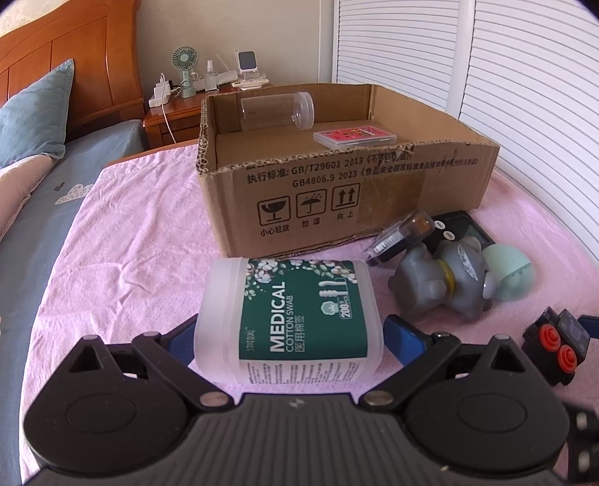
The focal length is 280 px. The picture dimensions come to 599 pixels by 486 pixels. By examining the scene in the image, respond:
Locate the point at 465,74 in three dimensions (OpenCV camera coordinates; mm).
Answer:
(390, -406, 460)

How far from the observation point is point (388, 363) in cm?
14.2

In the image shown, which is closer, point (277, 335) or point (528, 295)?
point (277, 335)

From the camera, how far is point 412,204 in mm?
204

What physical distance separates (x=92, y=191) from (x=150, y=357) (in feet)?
1.070

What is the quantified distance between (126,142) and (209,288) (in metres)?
0.751

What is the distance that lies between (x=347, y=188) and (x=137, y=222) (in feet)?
0.647

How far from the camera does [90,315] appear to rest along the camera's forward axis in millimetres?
161

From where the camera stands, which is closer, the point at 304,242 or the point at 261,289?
the point at 261,289

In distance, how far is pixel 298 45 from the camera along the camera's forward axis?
1.016 meters

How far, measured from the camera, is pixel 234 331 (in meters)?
0.113

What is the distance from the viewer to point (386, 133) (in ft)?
1.009

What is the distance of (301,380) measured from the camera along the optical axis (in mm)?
116

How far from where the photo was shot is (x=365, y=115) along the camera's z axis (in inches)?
15.47

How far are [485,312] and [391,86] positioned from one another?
2.901 ft

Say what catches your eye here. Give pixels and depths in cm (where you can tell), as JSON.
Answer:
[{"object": "white cotton swab tub", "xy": [288, 318], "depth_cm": 11.8}, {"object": "clear jar", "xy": [277, 112]}, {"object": "red card case", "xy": [356, 137], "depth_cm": 29.4}, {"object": "cardboard box", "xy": [337, 194], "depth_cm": 17.6}]

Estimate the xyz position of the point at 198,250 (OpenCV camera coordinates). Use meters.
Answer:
(-0.076, 0.000, 0.209)

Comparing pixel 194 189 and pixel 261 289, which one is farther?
pixel 194 189
